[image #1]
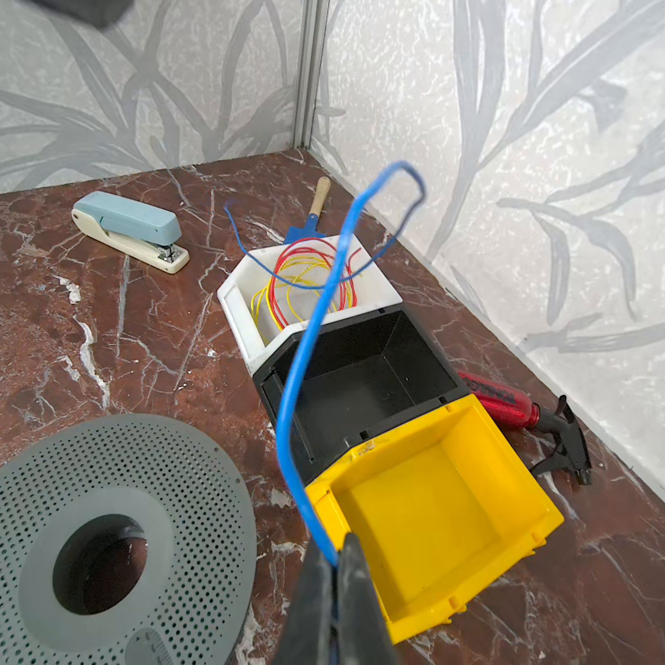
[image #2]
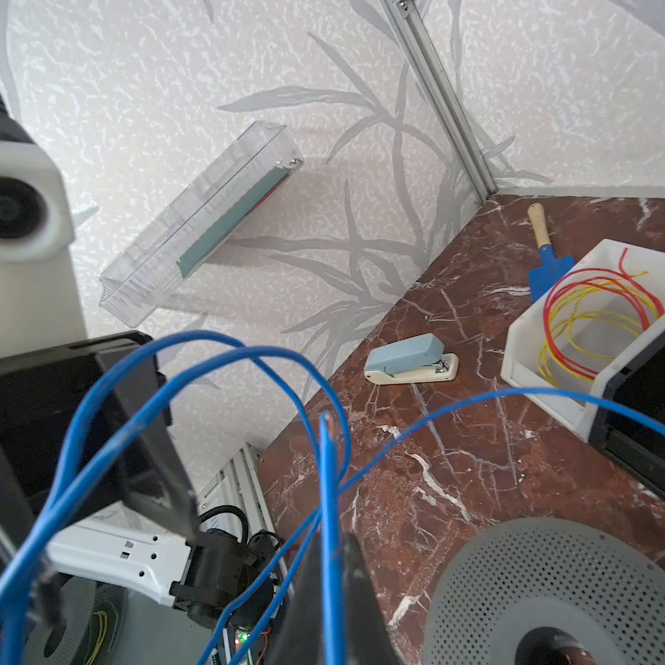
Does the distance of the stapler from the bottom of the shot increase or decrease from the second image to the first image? Increase
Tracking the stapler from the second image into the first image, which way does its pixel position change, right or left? Left
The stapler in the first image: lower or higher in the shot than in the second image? Higher
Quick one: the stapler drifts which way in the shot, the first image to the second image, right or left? Right
